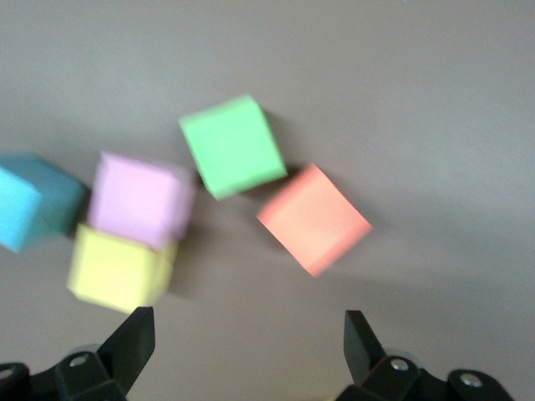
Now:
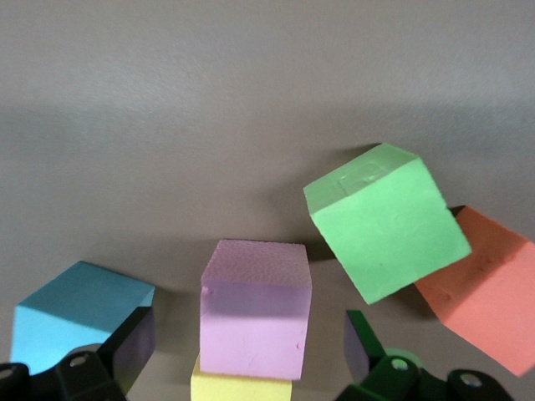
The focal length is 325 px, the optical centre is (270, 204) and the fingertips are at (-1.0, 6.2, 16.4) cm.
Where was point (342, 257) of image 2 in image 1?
[201, 160]
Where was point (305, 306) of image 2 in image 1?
[167, 186]
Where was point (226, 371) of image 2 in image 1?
[109, 229]
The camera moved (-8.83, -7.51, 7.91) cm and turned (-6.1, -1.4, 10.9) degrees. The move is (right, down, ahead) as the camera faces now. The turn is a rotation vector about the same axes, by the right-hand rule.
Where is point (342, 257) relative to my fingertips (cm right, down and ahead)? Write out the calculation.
Same point in image 1: (201, 160)
Lens distortion: small
With the camera's turn undone = (201, 160) rotated by (6.1, 1.4, -10.9) degrees = (198, 138)
Parallax in x = 198 - 342 = -144 px
Pixels from centre = 198 - 270 = -72 px
Depth = (focal length * move right - pixels from centre * move ahead) / parallax = (325 * (-8.83) - (-72) * 7.91) / (-144) = (-2869.75 - (-569.52)) / (-144) = -2300.23 / (-144) = 16.0 cm
Right of the camera = (x - centre x) * depth / focal length = (342 - 270) * 16.0 / 325 = 3.5 cm
Down from the camera = (y - centre y) * depth / focal length = (257 - 204) * 16.0 / 325 = 2.6 cm
From the fingertips = (right, down, depth) - fingertips = (3.5, 2.6, 16.0) - (-1.0, 6.2, 16.4) = (4.5, -3.6, -0.4) cm
Is that point where the fingertips would close? no
